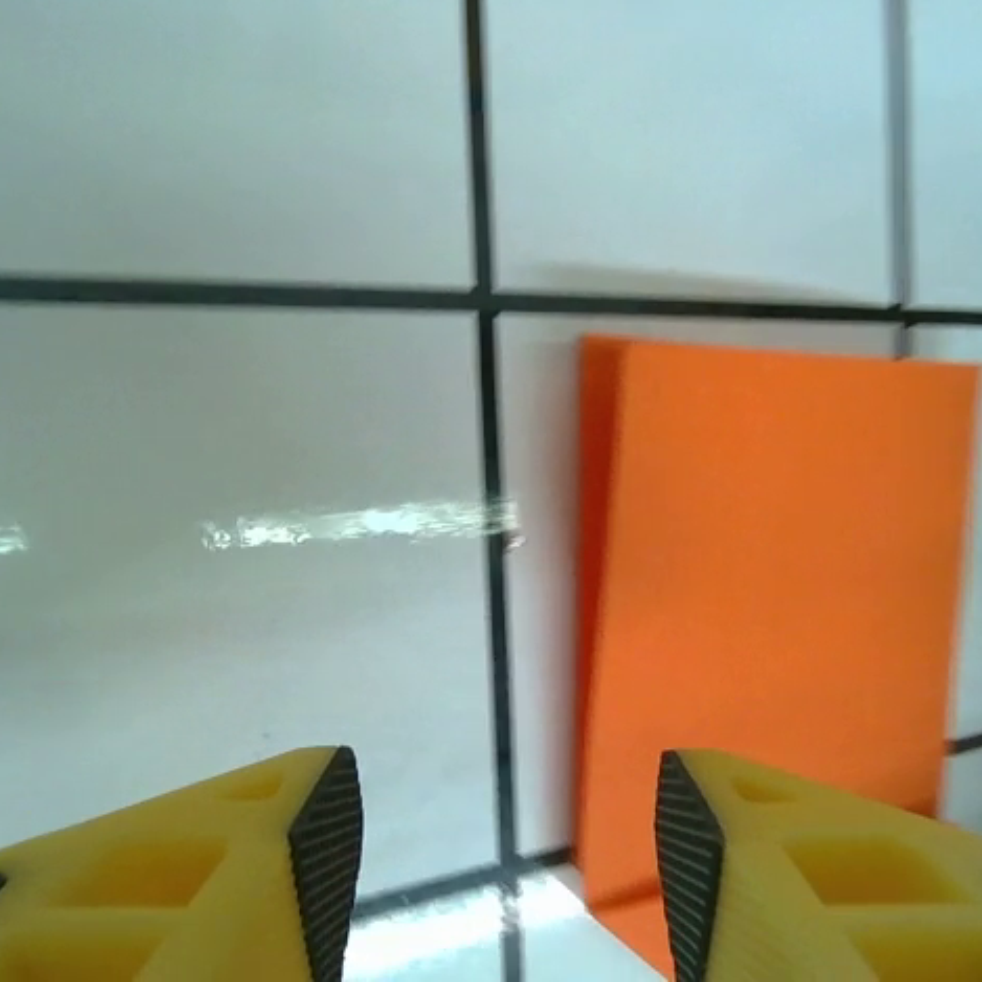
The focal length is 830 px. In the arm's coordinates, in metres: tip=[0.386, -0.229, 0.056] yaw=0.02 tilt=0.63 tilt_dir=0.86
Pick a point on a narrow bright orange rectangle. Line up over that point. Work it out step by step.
Narrow bright orange rectangle: at (777, 499)
Where the gripper would land: (383, 691)
Offset right in the image ≈ 0.075 m
Offset up in the image ≈ 0.032 m
Image right, in the arm's axes = (cos(yaw), sin(yaw)) = (cos(0.02), sin(0.02)) = (1.000, 0.020)
Image up, in the arm's axes = (-sin(yaw), cos(yaw)) = (-0.020, 1.000)
Move = offset right · image right + offset up · image up = 0.075 · (1.000, 0.020) + 0.032 · (-0.020, 1.000) = (0.074, 0.034) m
New position = tip + move = (0.386, -0.229) + (0.074, 0.034) = (0.460, -0.195) m
Length of the move = √(0.074² + 0.034²) = 0.081 m
Lined up before moving (within 0.02 m)? 0.081 ≥ 0.02, so no
